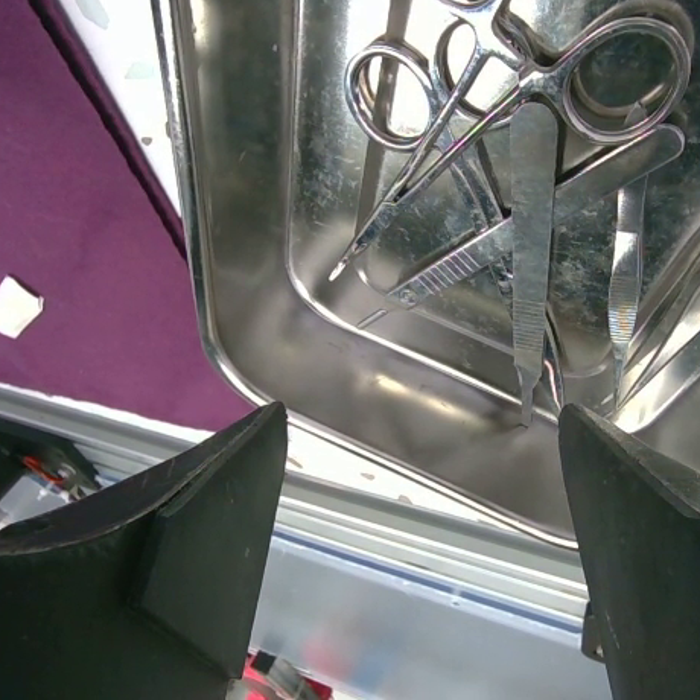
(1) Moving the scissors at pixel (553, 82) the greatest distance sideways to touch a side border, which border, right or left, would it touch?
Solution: Left.
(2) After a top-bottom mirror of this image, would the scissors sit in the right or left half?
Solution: Right.
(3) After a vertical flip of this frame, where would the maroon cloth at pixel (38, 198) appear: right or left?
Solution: Left.
